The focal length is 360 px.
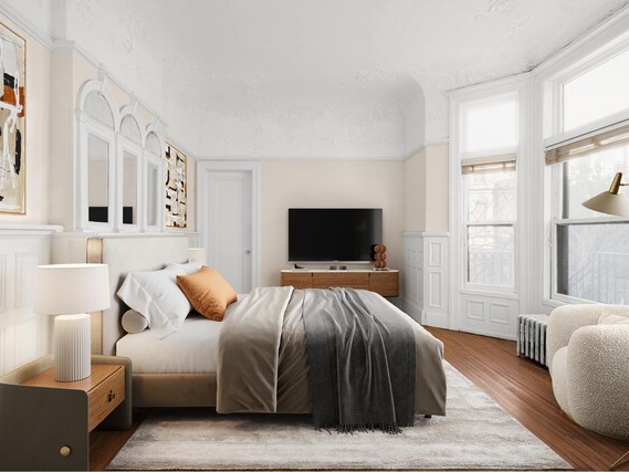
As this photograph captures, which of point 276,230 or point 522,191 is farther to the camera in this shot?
point 276,230

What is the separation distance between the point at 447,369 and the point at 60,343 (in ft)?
9.13

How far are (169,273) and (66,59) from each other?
1559mm

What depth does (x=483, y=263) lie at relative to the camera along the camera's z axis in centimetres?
436

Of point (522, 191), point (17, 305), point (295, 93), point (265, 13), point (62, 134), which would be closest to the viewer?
point (17, 305)

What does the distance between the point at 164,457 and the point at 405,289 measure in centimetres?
406

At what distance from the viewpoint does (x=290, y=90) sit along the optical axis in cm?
468

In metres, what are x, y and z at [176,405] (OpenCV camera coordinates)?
(-0.82, 1.00, 2.14)

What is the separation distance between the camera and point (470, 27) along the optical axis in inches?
130

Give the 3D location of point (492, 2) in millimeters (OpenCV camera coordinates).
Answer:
(1439, -1891, 2994)

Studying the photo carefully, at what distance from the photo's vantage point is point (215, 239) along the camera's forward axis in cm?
549

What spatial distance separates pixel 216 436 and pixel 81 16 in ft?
9.13

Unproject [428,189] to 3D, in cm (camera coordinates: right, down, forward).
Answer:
(141, -58, 458)

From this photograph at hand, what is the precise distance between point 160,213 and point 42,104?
1.70 metres

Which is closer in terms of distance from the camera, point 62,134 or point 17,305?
point 17,305

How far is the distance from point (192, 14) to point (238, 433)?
3.22 metres

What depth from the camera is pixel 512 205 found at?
4.18 meters

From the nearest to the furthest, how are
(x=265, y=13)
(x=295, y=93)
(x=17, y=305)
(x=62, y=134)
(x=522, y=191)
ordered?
(x=17, y=305), (x=62, y=134), (x=265, y=13), (x=522, y=191), (x=295, y=93)

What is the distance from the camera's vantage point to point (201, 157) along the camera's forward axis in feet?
17.5

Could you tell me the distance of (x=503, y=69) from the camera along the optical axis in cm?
397

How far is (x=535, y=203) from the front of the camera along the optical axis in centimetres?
388

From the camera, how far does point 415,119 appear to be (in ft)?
16.2
